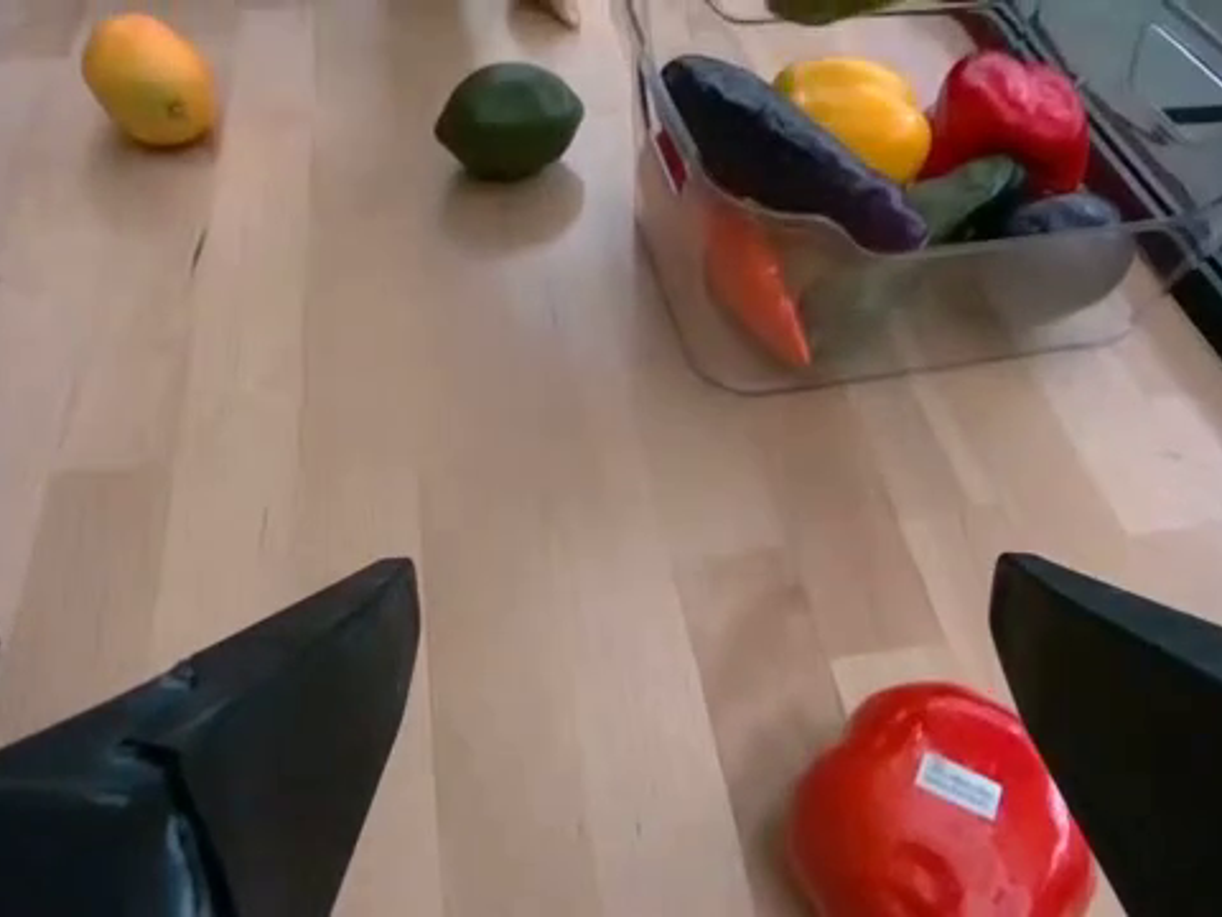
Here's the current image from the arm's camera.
**In standard image pixel coordinates, would the check x(the yellow fruit @ column 148, row 77) < x(the dark green fruit @ column 510, row 115) pass?**
yes

**If this photo were rotated 180 degrees, would the yellow fruit @ column 148, row 77 end up to the right or left of the dark green fruit @ column 510, row 115?**
right

